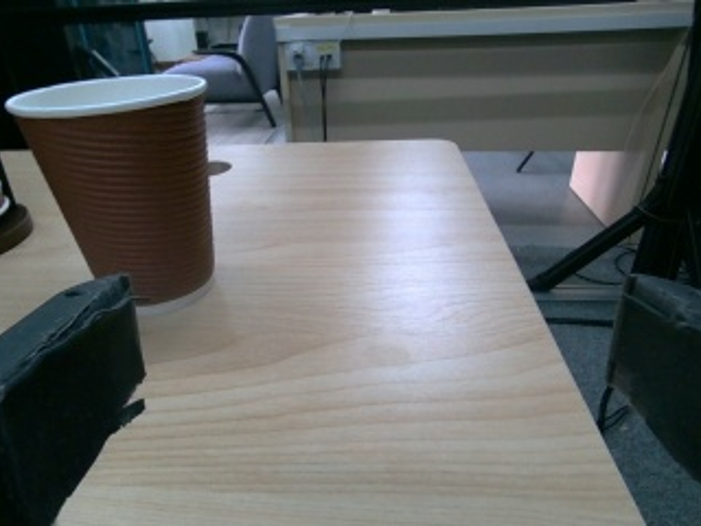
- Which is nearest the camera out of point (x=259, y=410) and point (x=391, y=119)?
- Point (x=259, y=410).
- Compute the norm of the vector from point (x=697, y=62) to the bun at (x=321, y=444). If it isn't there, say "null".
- null
